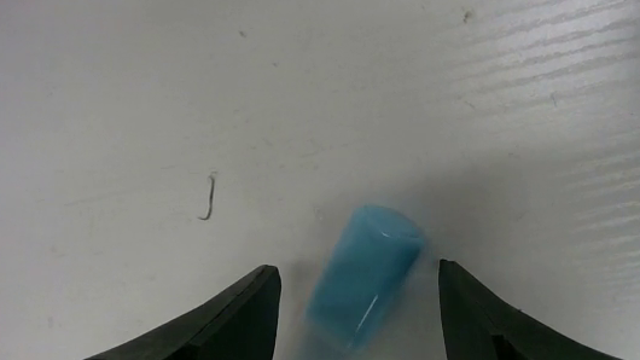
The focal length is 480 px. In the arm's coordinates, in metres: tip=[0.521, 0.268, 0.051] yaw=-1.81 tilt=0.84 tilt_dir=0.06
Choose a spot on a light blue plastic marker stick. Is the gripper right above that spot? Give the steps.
Light blue plastic marker stick: at (377, 250)
Spot straight below the gripper: (366, 268)
Error right in the picture: about 0.005 m
Error up in the picture: about 0.006 m
Picture right, in the arm's axes = (cos(yaw), sin(yaw)) = (cos(-1.81), sin(-1.81)) = (-0.237, -0.972)
Picture up, in the arm's axes = (-sin(yaw), cos(yaw)) = (0.972, -0.237)
Move = error right * picture right + error up * picture up = 0.005 * (-0.237, -0.972) + 0.006 * (0.972, -0.237) = (0.005, -0.006) m
Goal = tip + move = (0.521, 0.268) + (0.005, -0.006) = (0.526, 0.262) m
Length of the move = sqrt(0.005^2 + (-0.006)^2) = 0.008 m
Lined up (within 0.02 m)? 0.008 < 0.02, so yes
